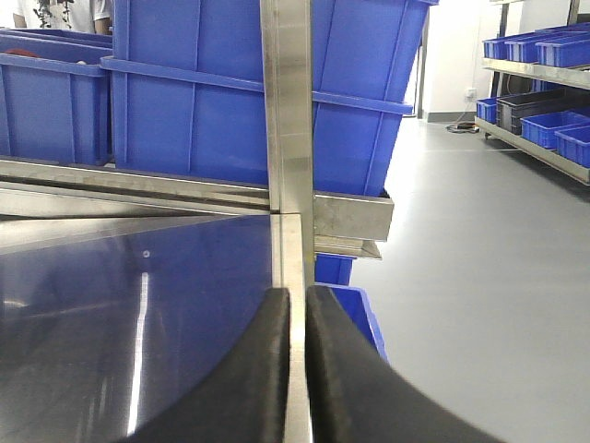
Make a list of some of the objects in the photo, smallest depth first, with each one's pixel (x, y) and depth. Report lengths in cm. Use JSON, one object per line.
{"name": "blue plastic crate", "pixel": [362, 48], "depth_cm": 68.7}
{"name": "blue plastic crate", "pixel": [54, 106], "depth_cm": 71.2}
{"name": "blue plastic crate", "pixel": [176, 121], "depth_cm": 72.1}
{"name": "blue plastic crate", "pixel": [56, 35], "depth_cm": 103.5}
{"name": "blue plastic crate", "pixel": [355, 302], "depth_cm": 115.3}
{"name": "blue plastic crate", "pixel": [540, 130], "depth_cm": 320.1}

